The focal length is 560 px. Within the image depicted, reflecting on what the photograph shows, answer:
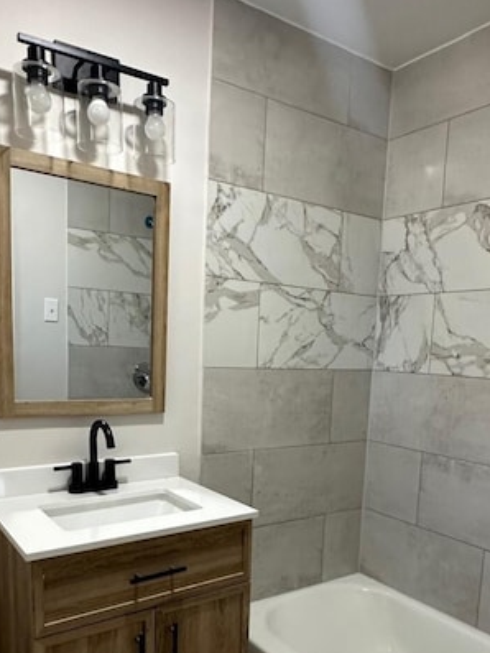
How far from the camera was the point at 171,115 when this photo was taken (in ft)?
6.39

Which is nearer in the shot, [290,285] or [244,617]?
[244,617]

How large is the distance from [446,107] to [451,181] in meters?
0.27

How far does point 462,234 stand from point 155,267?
1120mm

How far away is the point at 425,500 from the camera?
2.13 m

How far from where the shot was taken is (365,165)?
2406 mm

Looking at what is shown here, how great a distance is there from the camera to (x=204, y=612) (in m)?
1.45

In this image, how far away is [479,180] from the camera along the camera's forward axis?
2096 mm

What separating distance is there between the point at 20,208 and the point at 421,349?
4.94 ft

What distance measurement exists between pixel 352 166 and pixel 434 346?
78 centimetres

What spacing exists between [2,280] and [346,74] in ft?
4.98

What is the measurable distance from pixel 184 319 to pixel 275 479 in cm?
72

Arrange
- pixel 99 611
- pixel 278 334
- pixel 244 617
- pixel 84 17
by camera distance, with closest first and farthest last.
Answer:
pixel 99 611
pixel 244 617
pixel 84 17
pixel 278 334

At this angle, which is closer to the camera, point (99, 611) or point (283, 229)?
point (99, 611)

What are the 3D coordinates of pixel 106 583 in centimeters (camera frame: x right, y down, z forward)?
(-35, 64, 130)

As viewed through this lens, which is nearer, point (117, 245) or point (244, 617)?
point (244, 617)

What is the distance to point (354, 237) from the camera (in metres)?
2.37

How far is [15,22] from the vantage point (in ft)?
5.64

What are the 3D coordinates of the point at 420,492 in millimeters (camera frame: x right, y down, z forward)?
(708, 683, 2157)

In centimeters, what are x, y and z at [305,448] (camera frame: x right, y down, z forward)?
(25, 51, 222)

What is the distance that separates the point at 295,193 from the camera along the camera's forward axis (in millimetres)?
2208

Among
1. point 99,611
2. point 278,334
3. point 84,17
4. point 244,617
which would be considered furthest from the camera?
point 278,334

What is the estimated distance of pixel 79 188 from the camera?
5.79 ft
